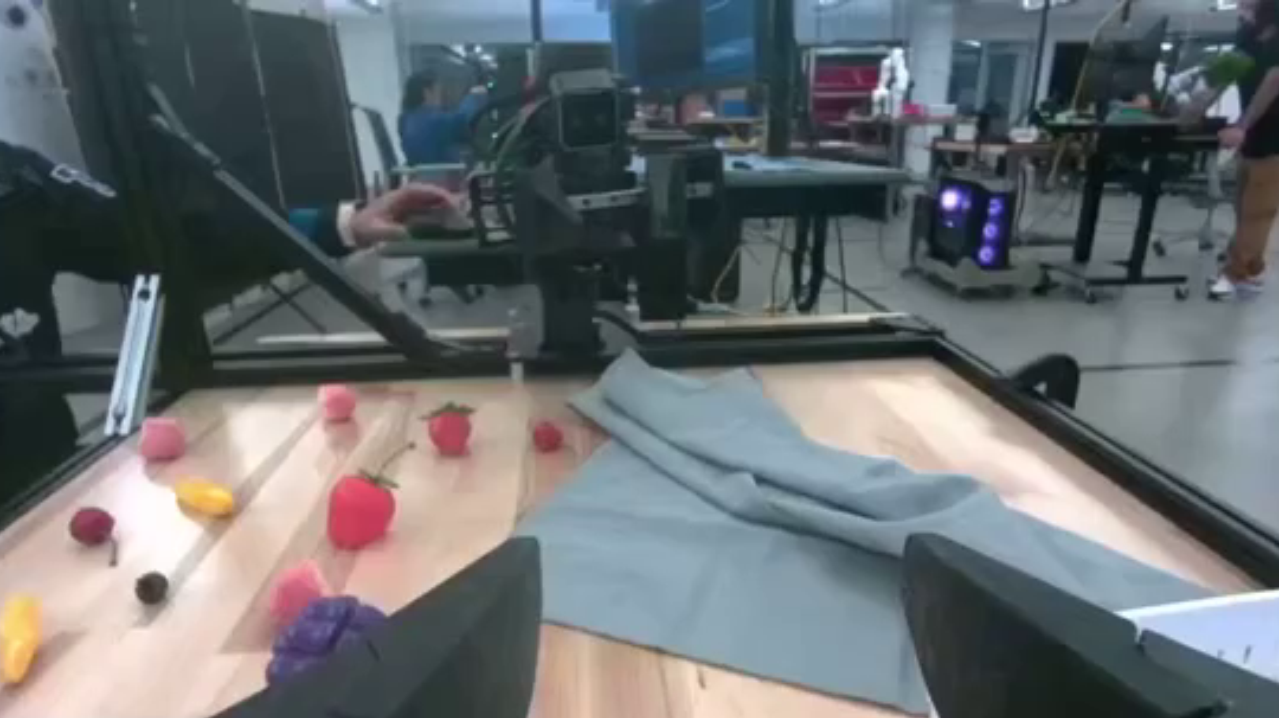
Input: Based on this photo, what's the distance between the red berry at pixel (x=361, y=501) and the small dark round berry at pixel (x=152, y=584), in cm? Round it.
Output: 11
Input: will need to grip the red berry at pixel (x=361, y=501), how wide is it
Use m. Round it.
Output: 0.04
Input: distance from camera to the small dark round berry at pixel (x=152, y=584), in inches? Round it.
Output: 16
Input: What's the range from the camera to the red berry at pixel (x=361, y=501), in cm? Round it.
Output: 45
